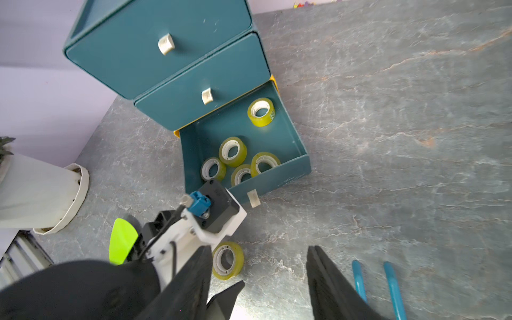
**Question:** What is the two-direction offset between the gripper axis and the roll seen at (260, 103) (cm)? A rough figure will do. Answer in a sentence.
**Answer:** The alignment correction needed for the roll seen at (260, 103) in the gripper's frame is 0 centimeters right and 2 centimeters up.

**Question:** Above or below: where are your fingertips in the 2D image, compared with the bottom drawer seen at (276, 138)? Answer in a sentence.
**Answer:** In the 2D image, the fingertips are below the bottom drawer seen at (276, 138).

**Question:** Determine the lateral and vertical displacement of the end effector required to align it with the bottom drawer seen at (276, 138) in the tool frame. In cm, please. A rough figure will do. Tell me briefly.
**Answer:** Move the gripper 3 centimeters right and 3 centimeters down.

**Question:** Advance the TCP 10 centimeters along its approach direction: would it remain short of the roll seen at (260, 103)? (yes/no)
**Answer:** yes

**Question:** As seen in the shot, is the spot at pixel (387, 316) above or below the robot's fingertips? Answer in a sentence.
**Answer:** In the shot, the spot at pixel (387, 316) is below the robot's fingertips.

